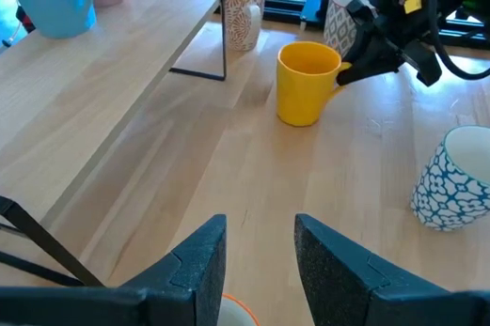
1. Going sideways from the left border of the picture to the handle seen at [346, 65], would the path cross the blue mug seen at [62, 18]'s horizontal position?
yes
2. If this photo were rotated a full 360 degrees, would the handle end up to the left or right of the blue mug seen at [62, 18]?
right
